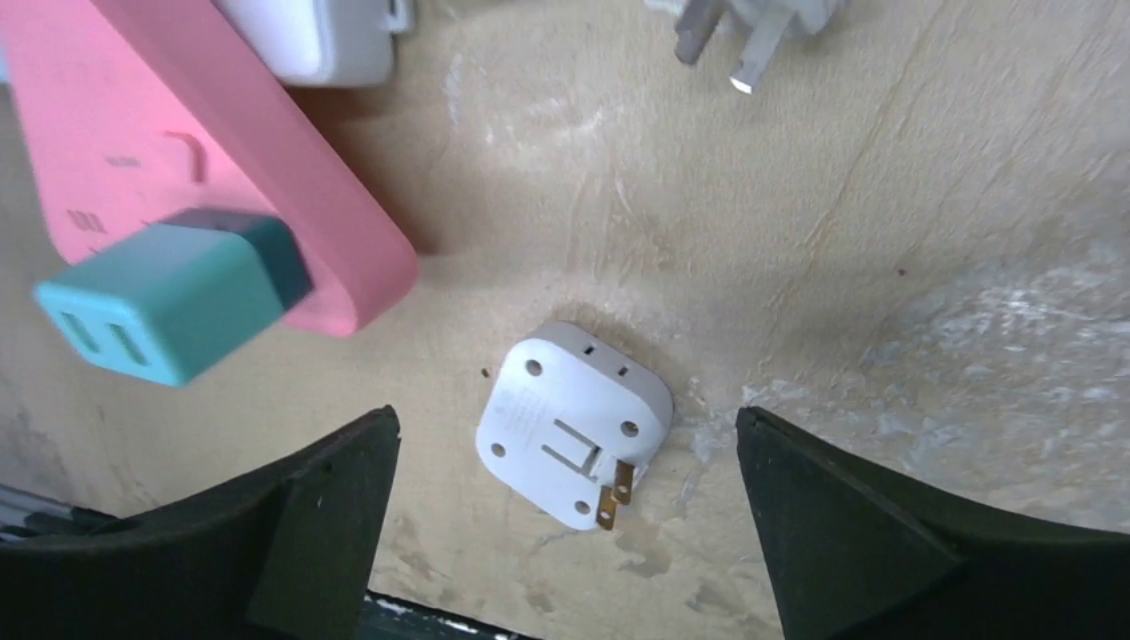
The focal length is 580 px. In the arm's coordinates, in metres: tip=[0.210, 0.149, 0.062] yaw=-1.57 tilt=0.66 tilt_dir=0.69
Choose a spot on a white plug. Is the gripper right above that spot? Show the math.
White plug: at (574, 426)
Where the gripper would land: (618, 382)
Offset right in the picture ≈ -0.014 m
Offset up in the picture ≈ -0.017 m
Picture right, in the arm's axes = (cos(yaw), sin(yaw)) = (cos(-1.57), sin(-1.57)) = (0.001, -1.000)
Picture up, in the arm's axes = (-sin(yaw), cos(yaw)) = (1.000, 0.001)
Move = offset right × picture right + offset up × picture up = -0.014 × (0.001, -1.000) + (-0.017) × (1.000, 0.001) = (-0.017, 0.014) m
New position = tip + move = (0.210, 0.149) + (-0.017, 0.014) = (0.193, 0.163) m
Distance to move = √((-0.017)² + 0.014²) = 0.022 m
Lined up (within 0.02 m)? 0.022 ≥ 0.02, so no
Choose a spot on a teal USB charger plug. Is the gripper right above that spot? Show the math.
Teal USB charger plug: at (163, 303)
Where the gripper would land: (618, 382)
Offset right in the picture ≈ -0.077 m
Offset up in the picture ≈ 0.037 m
Picture right, in the arm's axes = (cos(yaw), sin(yaw)) = (cos(-1.57), sin(-1.57)) = (0.001, -1.000)
Picture up, in the arm's axes = (-sin(yaw), cos(yaw)) = (1.000, 0.001)
Move = offset right × picture right + offset up × picture up = -0.077 × (0.001, -1.000) + 0.037 × (1.000, 0.001) = (0.037, 0.077) m
New position = tip + move = (0.210, 0.149) + (0.037, 0.077) = (0.247, 0.226) m
Distance to move = √(0.037² + 0.077²) = 0.085 m
Lined up (within 0.02 m)? 0.085 ≥ 0.02, so no
